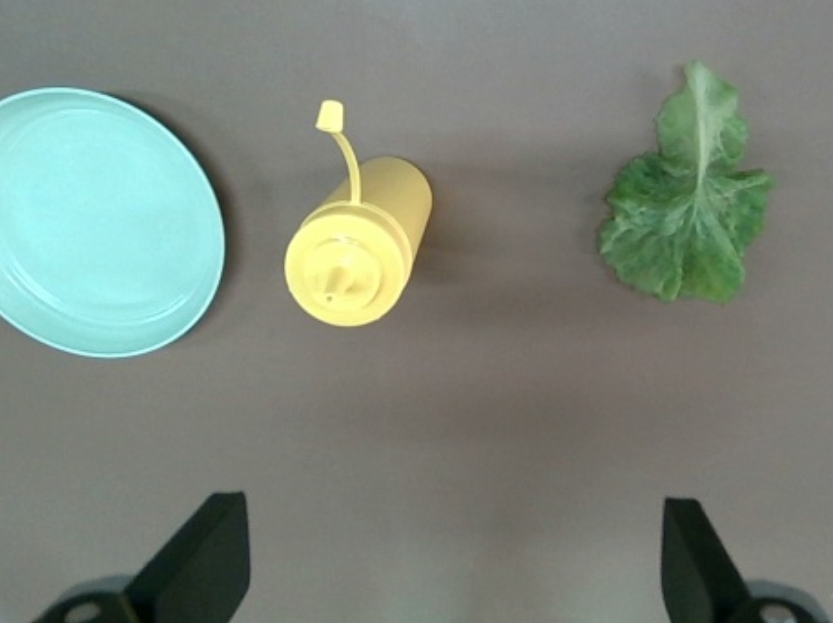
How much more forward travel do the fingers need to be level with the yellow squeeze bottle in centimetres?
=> 19.4
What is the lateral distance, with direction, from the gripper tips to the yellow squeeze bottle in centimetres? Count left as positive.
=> +6.5
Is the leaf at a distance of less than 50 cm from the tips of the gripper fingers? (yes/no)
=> yes
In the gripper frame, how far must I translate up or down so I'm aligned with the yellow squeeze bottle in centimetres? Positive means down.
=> -4.2
